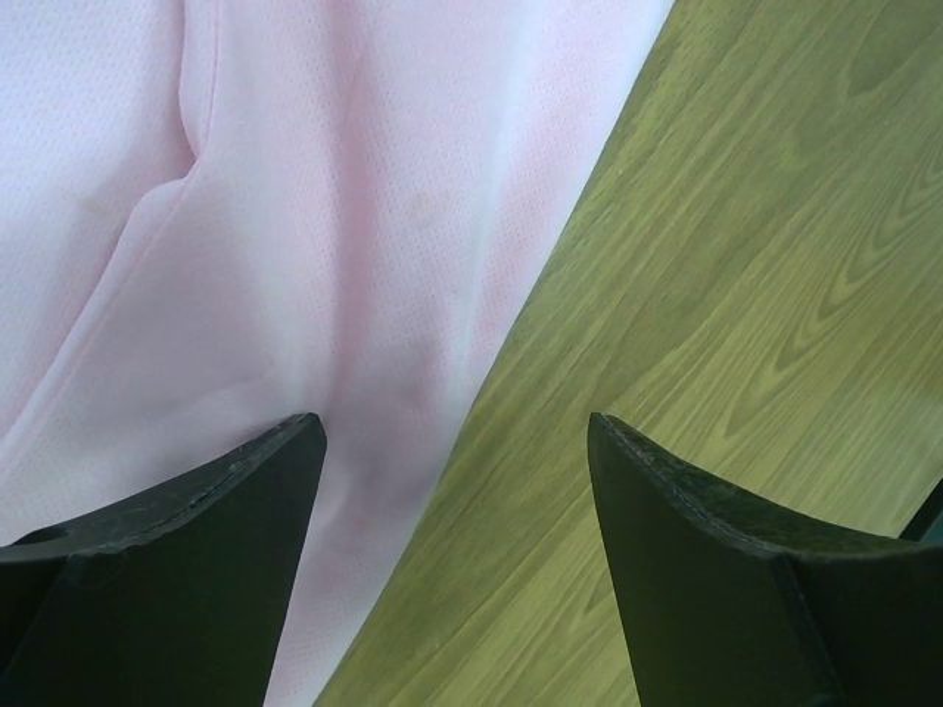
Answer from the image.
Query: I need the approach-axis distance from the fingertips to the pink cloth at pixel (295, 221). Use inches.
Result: 1.0in ahead.
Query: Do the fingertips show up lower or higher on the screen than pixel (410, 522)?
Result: In the photo, the fingertips appear higher than pixel (410, 522).
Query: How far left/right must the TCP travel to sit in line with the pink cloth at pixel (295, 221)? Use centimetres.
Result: Just about 3.5cm to the left.
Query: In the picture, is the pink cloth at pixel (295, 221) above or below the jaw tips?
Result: In the picture, the pink cloth at pixel (295, 221) is above the jaw tips.
